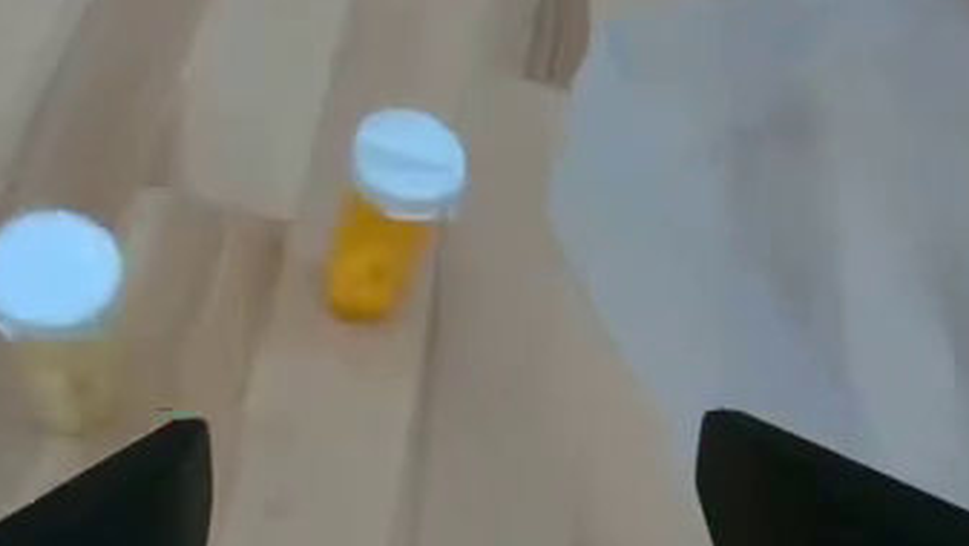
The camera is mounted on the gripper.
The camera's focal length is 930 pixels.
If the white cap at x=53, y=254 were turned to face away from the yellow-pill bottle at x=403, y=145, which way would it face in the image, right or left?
left
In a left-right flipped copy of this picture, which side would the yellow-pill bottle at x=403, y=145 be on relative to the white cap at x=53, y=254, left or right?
left
